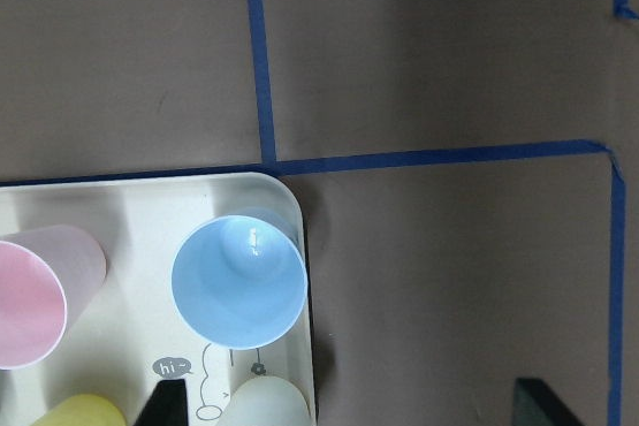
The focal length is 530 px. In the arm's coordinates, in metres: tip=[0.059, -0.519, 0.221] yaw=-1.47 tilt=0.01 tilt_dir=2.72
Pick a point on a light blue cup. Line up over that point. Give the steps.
Light blue cup: at (240, 281)
Spot straight below the gripper: (335, 239)
Error right in the picture ≈ -0.068 m
Error up in the picture ≈ -0.026 m
Picture right, in the arm's axes = (cos(yaw), sin(yaw)) = (cos(-1.47), sin(-1.47)) = (0.101, -0.995)
Picture up, in the arm's axes = (-sin(yaw), cos(yaw)) = (0.995, 0.101)
Move = error right × picture right + error up × picture up = -0.068 × (0.101, -0.995) + (-0.026) × (0.995, 0.101) = (-0.033, 0.065) m
Goal = tip + move = (0.059, -0.519) + (-0.033, 0.065) = (0.026, -0.454) m
Length of the move = √((-0.033)² + 0.065²) = 0.073 m
Lined up already (within 0.02 m)? 0.073 ≥ 0.02, so no
